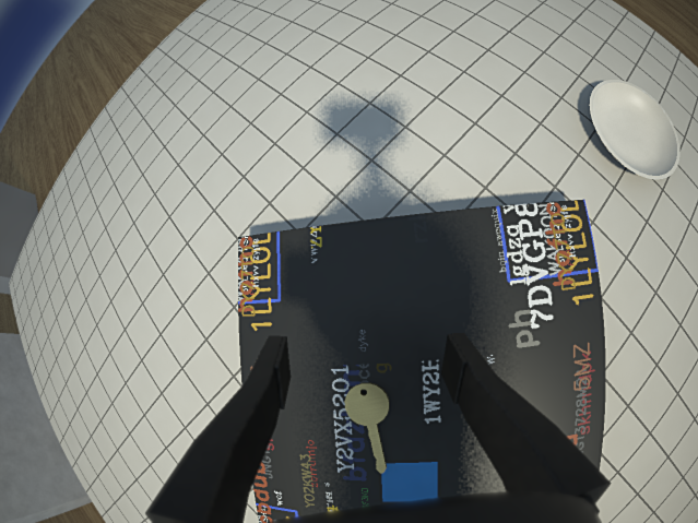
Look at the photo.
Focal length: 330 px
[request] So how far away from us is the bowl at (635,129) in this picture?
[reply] Maybe 0.183 metres.
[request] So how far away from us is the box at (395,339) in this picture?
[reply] Maybe 0.181 metres.
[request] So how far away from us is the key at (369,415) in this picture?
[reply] Maybe 0.173 metres.
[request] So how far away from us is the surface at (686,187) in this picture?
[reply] Maybe 0.167 metres.
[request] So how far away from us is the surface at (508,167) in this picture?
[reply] Maybe 0.208 metres.
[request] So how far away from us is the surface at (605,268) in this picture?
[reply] Maybe 0.181 metres.
